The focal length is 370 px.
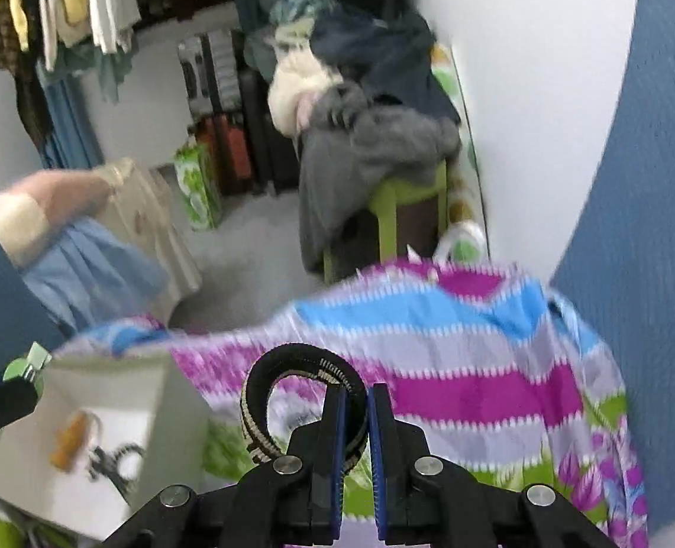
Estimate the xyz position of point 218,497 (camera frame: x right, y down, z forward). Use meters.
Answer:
(-0.027, 0.049, 0.067)

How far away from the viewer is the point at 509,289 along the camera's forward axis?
0.423m

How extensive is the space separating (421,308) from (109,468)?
0.422 m

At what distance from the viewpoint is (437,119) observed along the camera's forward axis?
30.79 inches

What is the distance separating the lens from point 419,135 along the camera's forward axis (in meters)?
0.670

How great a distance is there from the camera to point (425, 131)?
26.62 inches

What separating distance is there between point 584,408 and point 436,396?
0.525ft

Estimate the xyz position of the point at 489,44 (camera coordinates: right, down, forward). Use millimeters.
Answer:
(318, -505, 619)

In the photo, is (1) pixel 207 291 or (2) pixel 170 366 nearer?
(2) pixel 170 366

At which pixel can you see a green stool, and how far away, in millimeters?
[387,219], 772 millimeters

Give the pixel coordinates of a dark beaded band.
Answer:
(116,462)

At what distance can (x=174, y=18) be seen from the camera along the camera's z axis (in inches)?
61.23

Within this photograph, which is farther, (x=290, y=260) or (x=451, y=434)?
(x=290, y=260)

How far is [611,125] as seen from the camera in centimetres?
28.7

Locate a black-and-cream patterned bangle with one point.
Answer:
(284, 403)

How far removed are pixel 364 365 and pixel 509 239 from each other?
1.686ft

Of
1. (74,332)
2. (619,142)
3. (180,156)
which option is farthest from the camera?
(180,156)

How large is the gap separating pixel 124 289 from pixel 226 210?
1.092 m

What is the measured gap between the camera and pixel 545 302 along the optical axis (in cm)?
37.1

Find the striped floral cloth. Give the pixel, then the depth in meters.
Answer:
[449, 391], 0.360 meters

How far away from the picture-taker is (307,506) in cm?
6.6
